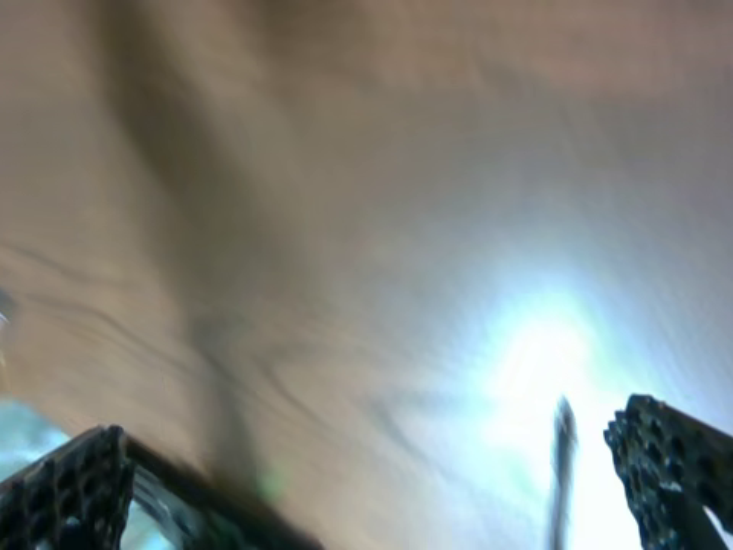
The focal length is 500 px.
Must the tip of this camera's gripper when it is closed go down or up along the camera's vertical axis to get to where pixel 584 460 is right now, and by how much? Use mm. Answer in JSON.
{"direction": "down", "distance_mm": 71}

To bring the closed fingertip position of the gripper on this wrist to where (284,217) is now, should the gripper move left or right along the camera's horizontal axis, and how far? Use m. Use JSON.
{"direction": "left", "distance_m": 0.056}

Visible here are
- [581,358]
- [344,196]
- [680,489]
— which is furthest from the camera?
[344,196]

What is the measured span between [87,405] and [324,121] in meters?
0.504

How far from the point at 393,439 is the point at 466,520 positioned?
7.2cm

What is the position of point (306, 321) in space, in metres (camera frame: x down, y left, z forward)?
(0.035, 0.046, 0.372)

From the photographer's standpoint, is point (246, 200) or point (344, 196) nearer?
point (344, 196)

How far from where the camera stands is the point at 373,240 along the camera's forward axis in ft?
1.054

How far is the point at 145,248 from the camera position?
0.458 metres

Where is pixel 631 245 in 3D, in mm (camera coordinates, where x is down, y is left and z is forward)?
(-15, -129, 244)

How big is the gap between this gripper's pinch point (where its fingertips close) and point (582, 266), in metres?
0.204

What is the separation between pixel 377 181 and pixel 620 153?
0.134 meters

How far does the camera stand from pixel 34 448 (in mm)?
871

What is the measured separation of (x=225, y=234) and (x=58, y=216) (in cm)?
26.4

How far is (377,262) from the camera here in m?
0.324

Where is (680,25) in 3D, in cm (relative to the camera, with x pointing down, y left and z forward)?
(-10.6, -13.3, 21.3)

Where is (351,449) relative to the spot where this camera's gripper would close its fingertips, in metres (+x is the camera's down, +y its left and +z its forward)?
(0.100, 0.008, 0.287)

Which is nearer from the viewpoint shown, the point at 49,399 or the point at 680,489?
the point at 680,489

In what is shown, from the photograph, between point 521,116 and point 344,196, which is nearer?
point 521,116

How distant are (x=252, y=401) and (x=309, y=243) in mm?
165

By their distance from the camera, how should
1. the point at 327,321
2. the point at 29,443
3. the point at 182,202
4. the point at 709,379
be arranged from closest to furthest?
the point at 709,379, the point at 327,321, the point at 182,202, the point at 29,443

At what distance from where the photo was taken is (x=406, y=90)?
28.4cm

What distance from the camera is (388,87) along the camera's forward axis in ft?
0.951

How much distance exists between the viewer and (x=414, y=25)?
27.3cm

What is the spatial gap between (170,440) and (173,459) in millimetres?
22

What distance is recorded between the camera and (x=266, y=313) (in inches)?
15.46

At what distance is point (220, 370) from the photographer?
1.455ft
